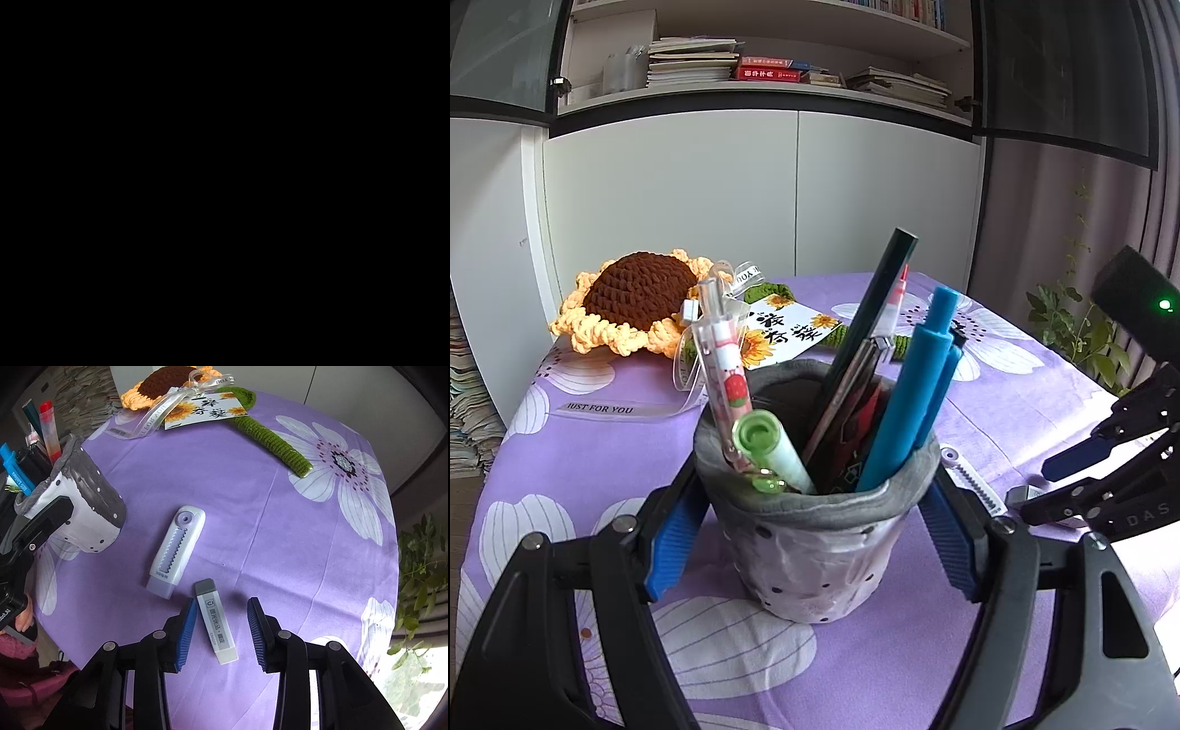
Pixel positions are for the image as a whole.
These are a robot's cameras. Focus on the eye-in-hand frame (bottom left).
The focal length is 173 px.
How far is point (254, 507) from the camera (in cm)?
15.4
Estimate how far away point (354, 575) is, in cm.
13.6
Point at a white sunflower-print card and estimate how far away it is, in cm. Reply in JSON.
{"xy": [204, 411], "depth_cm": 16.9}
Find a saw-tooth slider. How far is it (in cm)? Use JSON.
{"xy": [177, 552], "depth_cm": 12.5}
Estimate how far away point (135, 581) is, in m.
0.132
